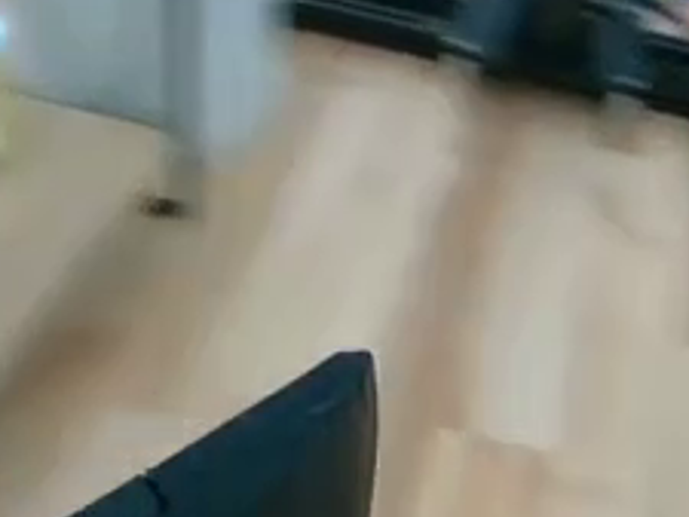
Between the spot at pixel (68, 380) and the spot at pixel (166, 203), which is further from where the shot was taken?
spot at pixel (166, 203)
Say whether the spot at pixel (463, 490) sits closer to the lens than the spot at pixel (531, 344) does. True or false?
true
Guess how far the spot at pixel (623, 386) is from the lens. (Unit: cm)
43.2
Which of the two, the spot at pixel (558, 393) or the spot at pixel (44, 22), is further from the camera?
spot at pixel (44, 22)
